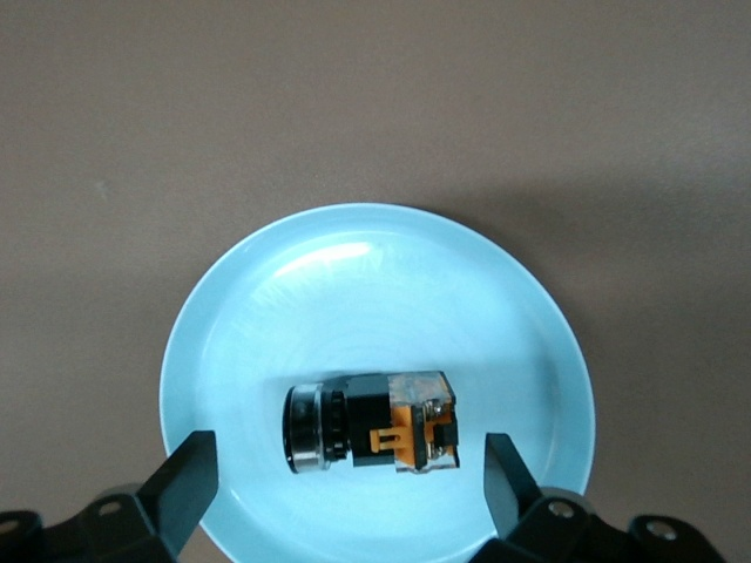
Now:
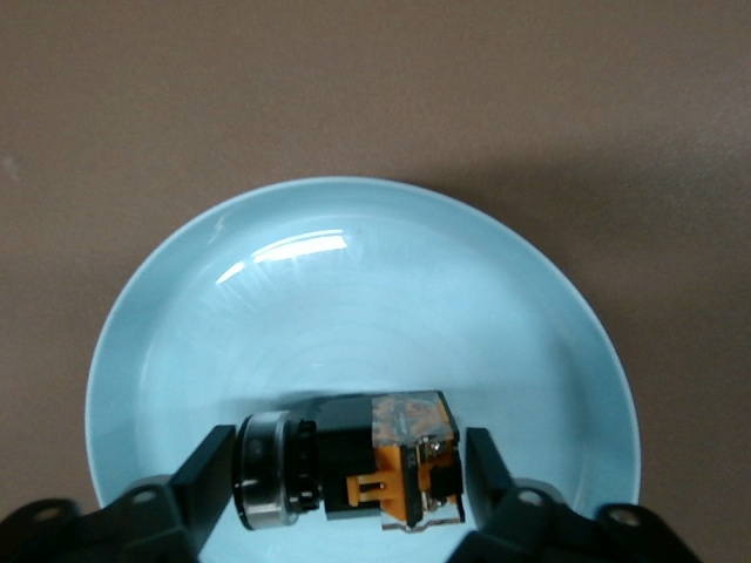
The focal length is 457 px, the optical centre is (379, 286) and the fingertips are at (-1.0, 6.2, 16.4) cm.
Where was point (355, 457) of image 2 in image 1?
[376, 416]
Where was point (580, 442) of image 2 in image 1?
[551, 411]
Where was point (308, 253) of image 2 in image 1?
[338, 261]
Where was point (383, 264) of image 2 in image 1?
[397, 269]
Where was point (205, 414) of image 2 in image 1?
[252, 388]
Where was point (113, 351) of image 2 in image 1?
[183, 337]
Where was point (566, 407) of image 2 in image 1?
[540, 384]
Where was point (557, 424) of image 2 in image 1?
[534, 397]
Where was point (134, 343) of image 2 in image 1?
[197, 332]
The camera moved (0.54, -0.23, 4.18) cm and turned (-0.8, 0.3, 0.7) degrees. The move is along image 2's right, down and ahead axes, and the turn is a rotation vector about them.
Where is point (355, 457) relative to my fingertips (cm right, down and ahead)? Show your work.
Match in image 1: (376, 416)
Lens distortion: small
With the camera's turn undone = (376, 416) rotated by (0.8, -0.3, -0.7) degrees = (375, 409)
Parallax in y = 409 - 457 = -48 px
Pixels from centre = 409 - 286 = 123 px
Depth = (focal length * move down - pixels from centre * move ahead) / parallax = (457 * (-0.23) - 123 * 4.18) / (-48) = (-105.11 - 514.14) / (-48) = -619.25 / (-48) = 12.9 cm
Right of the camera = (x - centre x) * depth / focal length = (355 - 379) * 12.9 / 457 = -0.7 cm
Down from the camera = (y - centre y) * depth / focal length = (457 - 286) * 12.9 / 457 = 4.8 cm
Offset = (right, down, depth) - fingertips = (-0.7, 4.8, 12.9) - (-1.0, 6.2, 16.4) = (0.3, -1.4, -3.5) cm
Would closing now pinch that exact spot? maybe
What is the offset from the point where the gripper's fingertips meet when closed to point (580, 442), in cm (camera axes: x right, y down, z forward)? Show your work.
Match in image 1: (551, 411)
Lens distortion: small
With the camera's turn undone = (551, 411) rotated by (0.8, -0.3, -0.7) degrees = (549, 402)
Parallax in y = 402 - 442 = -40 px
Pixels from centre = 402 - 286 = 116 px
Depth = (focal length * move down - pixels from centre * move ahead) / parallax = (457 * (-0.23) - 116 * 4.18) / (-40) = (-105.11 - 484.88) / (-40) = -589.99 / (-40) = 14.7 cm
Right of the camera = (x - centre x) * depth / focal length = (580 - 379) * 14.7 / 457 = 6.5 cm
Down from the camera = (y - centre y) * depth / focal length = (442 - 286) * 14.7 / 457 = 5.0 cm
Offset = (right, down, depth) - fingertips = (6.5, 5.0, 14.7) - (-1.0, 6.2, 16.4) = (7.5, -1.2, -1.7) cm
Would closing now pinch that exact spot? no
